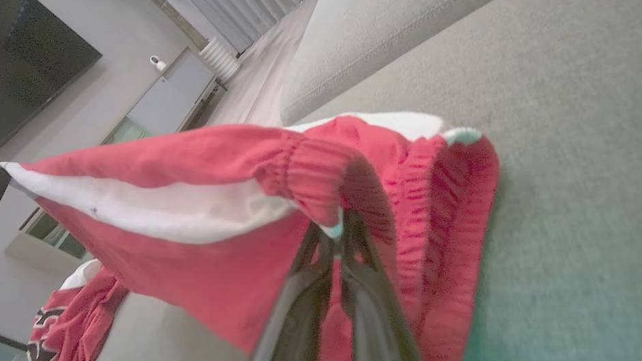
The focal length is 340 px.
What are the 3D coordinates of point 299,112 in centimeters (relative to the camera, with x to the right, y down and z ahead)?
(-3.9, -12.2, 61.8)

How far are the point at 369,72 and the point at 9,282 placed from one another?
2388 mm

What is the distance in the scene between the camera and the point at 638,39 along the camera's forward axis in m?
0.155

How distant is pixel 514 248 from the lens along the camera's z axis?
0.444 ft

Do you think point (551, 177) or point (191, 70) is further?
point (191, 70)

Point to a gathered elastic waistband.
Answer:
[319, 170]

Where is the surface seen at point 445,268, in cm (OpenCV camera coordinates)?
(5.4, 3.8, 14.3)

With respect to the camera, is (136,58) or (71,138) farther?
(136,58)

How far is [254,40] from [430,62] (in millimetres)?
4115

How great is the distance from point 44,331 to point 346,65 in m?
0.564

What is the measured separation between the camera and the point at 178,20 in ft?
10.908

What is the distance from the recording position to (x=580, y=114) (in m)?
0.151

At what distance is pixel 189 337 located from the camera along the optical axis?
268 mm

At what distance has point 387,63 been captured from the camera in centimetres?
51.9

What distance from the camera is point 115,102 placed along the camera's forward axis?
271.3 cm

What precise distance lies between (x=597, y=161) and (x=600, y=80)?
5.0 cm

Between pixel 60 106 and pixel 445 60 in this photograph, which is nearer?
pixel 445 60

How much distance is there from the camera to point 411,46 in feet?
1.626
